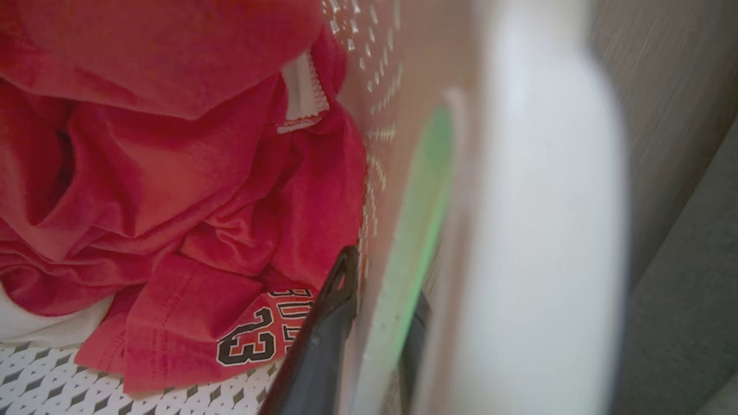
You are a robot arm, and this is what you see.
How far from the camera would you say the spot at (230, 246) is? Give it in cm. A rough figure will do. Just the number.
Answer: 14
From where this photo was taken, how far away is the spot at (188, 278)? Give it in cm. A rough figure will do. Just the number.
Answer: 14
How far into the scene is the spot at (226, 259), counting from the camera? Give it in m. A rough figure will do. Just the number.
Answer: 0.14
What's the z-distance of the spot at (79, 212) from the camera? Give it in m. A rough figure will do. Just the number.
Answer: 0.11
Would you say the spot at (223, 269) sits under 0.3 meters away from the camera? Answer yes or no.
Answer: Yes
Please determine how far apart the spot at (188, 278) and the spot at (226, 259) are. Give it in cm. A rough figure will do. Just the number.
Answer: 2
